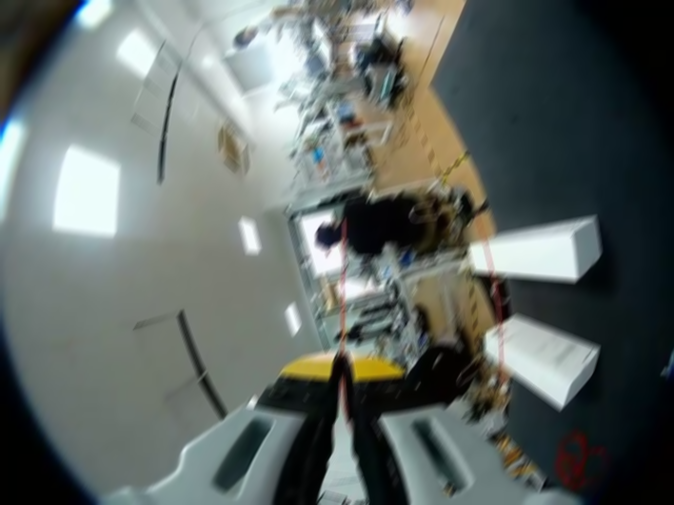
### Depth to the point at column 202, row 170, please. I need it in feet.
7.8 feet

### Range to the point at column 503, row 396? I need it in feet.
4.6 feet

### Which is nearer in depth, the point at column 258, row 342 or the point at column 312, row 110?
the point at column 312, row 110

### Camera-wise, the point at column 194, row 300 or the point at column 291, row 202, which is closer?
the point at column 194, row 300

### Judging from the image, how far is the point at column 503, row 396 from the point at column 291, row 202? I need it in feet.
16.5 feet

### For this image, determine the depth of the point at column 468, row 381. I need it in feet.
4.9 feet

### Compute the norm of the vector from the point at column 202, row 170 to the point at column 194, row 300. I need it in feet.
5.7 feet

